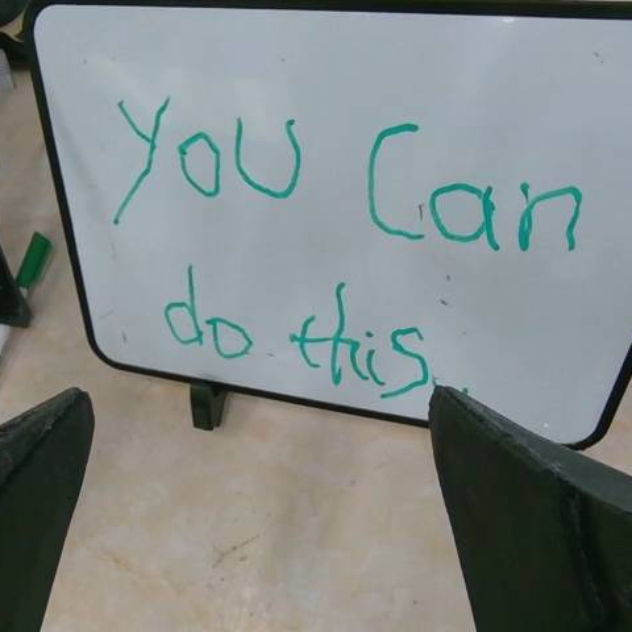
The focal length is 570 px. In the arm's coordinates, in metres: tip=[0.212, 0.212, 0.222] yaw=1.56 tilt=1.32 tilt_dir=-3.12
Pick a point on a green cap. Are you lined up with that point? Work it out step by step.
Green cap: at (37, 253)
Spot straight below the gripper: (312, 507)
Error right in the image ≈ -0.192 m
Error up in the image ≈ 0.176 m
Image right, in the arm's axes = (cos(yaw), sin(yaw)) = (cos(1.56), sin(1.56)) = (0.011, 1.000)
Image up, in the arm's axes = (-sin(yaw), cos(yaw)) = (-1.000, 0.011)
Move = error right × image right + error up × image up = -0.192 × (0.011, 1.000) + 0.176 × (-1.000, 0.011) = (-0.178, -0.190) m
Goal = tip + move = (0.212, 0.212) + (-0.178, -0.190) = (0.034, 0.022) m
Distance to move = √((-0.178)² + (-0.190)²) = 0.260 m
Lined up (within 0.02 m)? 0.260 ≥ 0.02, so no
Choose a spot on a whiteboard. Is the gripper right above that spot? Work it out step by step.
Whiteboard: at (382, 194)
Spot straight below the gripper: (312, 507)
Error right in the image ≈ 0.045 m
Error up in the image ≈ 0.115 m
Image right, in the arm's axes = (cos(yaw), sin(yaw)) = (cos(1.56), sin(1.56)) = (0.011, 1.000)
Image up, in the arm's axes = (-sin(yaw), cos(yaw)) = (-1.000, 0.011)
Move = error right × image right + error up × image up = 0.045 × (0.011, 1.000) + 0.115 × (-1.000, 0.011) = (-0.115, 0.046) m
Goal = tip + move = (0.212, 0.212) + (-0.115, 0.046) = (0.097, 0.258) m
Distance to move = √((-0.115)² + 0.046²) = 0.124 m
Lined up (within 0.02 m)? 0.124 ≥ 0.02, so no
